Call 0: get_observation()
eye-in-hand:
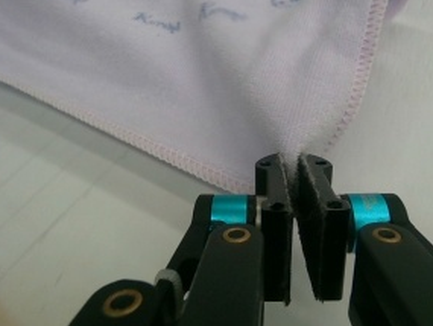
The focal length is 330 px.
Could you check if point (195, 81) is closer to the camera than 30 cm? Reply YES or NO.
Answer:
YES.
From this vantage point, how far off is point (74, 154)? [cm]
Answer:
16.8 cm.
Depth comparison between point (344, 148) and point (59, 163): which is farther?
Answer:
Point (59, 163).
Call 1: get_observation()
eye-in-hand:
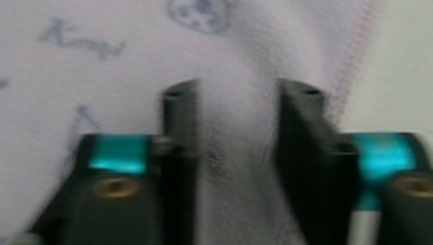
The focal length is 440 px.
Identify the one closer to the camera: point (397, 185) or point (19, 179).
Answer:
Point (397, 185).
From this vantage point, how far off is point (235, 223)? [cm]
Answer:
9.0 cm.
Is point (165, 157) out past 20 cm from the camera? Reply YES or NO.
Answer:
NO.
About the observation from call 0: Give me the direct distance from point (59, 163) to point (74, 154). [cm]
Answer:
0.8 cm.
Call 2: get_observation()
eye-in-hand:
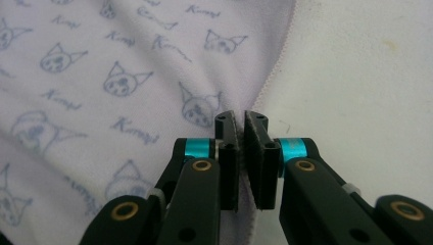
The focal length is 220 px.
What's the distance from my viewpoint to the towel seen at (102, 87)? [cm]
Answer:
12.3 cm.
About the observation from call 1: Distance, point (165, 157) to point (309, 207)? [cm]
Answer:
2.7 cm.
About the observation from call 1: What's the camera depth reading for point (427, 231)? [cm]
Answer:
6.0 cm.
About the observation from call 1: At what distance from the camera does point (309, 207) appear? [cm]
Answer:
7.9 cm.
